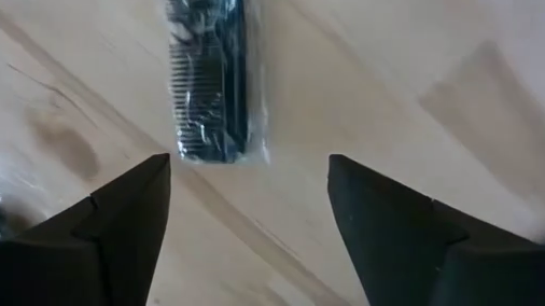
**Left or right: where is the bagged comb relative to the jaws?**
Left.

**Quick check: fingertips to the bagged comb, along the approach axis, how far? Roughly is fine.**
45 mm.

**Does the hand have to go higher or lower in its camera image to point at the bagged comb?**
Up.

